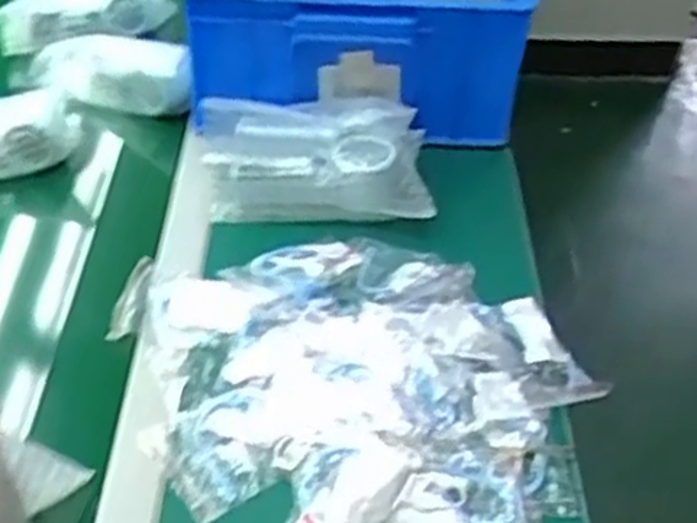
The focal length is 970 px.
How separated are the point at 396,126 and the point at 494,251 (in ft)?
0.889

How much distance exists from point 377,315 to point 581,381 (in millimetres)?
168

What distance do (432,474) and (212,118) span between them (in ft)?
1.493

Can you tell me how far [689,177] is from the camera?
2400mm

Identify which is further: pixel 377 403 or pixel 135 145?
pixel 135 145

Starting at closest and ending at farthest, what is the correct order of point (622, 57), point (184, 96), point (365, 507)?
1. point (365, 507)
2. point (184, 96)
3. point (622, 57)

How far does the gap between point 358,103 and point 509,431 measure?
0.387 m

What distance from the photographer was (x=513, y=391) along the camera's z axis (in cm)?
74.0

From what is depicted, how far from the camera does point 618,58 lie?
2391mm

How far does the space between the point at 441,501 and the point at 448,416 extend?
0.078 meters

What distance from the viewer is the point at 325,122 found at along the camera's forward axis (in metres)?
0.942

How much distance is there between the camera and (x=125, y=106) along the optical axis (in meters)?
1.068

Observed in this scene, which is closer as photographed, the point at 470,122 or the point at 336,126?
the point at 336,126

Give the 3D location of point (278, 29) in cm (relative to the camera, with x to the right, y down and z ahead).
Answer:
(-6.7, -22.2, 93.0)

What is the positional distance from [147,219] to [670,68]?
1680 mm

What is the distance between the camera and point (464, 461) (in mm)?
703

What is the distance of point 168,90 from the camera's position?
1.012 meters

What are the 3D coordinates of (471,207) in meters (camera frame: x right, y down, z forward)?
(0.135, -0.059, 1.079)

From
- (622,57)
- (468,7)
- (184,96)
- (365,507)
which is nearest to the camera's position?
(365,507)

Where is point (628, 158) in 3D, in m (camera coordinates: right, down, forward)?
(0.641, -0.236, 2.273)

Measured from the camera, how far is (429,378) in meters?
0.735

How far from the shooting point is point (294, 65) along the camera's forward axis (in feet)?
3.140

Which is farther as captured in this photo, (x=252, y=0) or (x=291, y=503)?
(x=252, y=0)
